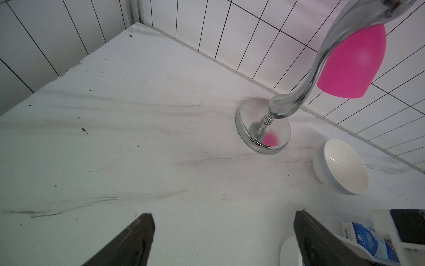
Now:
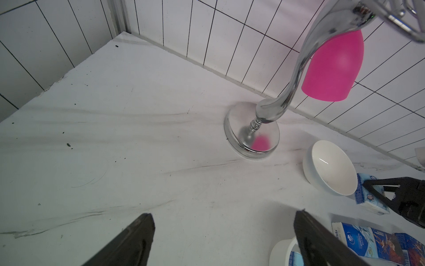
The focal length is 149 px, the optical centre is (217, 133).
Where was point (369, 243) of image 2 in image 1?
[380, 243]
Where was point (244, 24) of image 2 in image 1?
[260, 18]
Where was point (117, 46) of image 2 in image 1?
[131, 35]
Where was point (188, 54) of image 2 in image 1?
[200, 48]
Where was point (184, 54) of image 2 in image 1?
[196, 47]
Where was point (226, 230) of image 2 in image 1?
[237, 223]
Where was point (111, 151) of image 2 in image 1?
[125, 138]
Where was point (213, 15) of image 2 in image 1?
[229, 9]
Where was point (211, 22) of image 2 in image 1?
[226, 15]
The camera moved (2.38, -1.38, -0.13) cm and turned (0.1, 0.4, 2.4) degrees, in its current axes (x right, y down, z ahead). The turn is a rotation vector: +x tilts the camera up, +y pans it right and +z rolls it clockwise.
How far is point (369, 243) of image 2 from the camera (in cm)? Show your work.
Match in image 1: (380, 243)
Lens distortion: small, but non-square pixels can throw off triangulation
Depth ≈ 30.3 cm
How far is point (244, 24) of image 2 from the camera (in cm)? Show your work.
Match in image 1: (260, 18)
Lens distortion: small, but non-square pixels can throw off triangulation
Depth ≈ 36.4 cm
